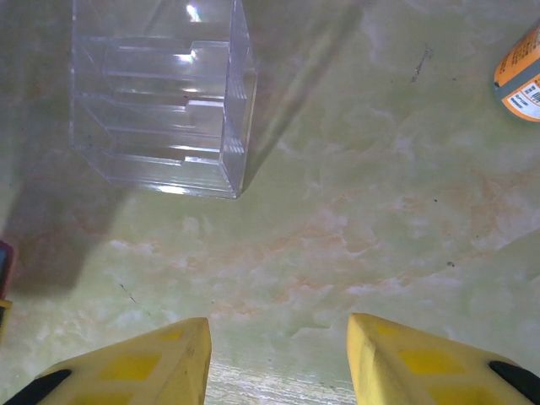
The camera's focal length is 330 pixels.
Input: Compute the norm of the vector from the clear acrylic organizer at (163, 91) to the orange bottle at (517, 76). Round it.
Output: 23 cm
